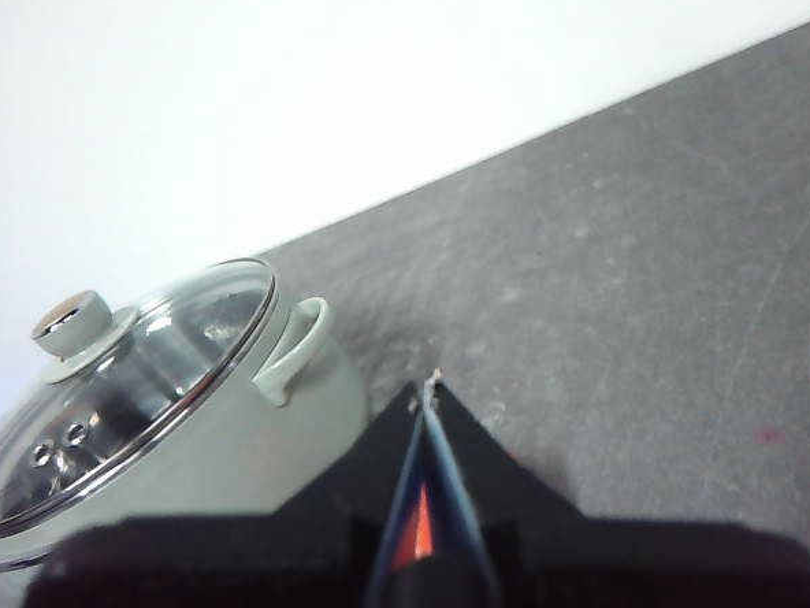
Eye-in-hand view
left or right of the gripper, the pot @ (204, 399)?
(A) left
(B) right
(A)

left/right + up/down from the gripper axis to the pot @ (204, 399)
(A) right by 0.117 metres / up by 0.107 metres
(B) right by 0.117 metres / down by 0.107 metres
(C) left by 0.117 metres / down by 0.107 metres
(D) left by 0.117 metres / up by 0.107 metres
(C)

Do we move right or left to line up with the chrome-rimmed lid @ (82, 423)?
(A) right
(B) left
(B)

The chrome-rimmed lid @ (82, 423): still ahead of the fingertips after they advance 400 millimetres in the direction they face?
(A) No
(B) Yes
(A)

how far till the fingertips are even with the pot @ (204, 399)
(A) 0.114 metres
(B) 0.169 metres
(B)

